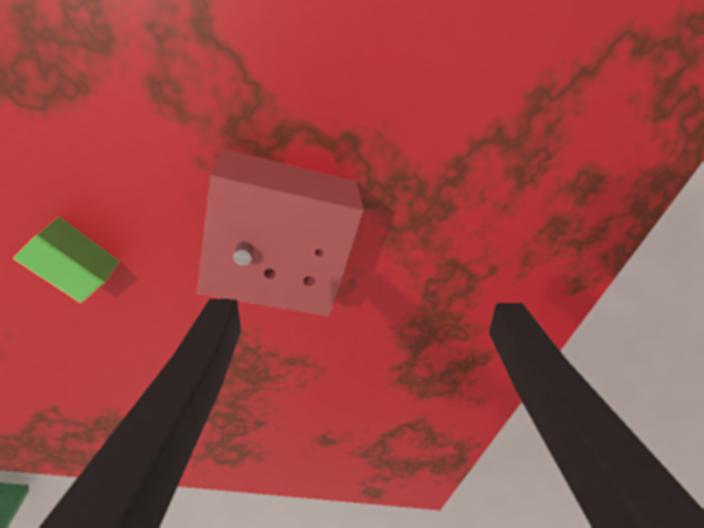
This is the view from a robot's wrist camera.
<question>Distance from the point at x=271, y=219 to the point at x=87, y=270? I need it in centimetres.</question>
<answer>10</answer>
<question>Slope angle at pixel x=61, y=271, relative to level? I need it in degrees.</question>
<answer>0</answer>
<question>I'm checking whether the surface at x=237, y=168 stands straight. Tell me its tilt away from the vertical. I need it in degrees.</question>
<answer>0</answer>
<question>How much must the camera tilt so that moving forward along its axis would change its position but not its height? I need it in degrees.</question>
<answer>58</answer>
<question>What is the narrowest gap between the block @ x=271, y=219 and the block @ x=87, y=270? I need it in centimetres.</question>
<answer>5</answer>
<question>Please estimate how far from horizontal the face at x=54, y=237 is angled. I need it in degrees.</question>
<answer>89</answer>
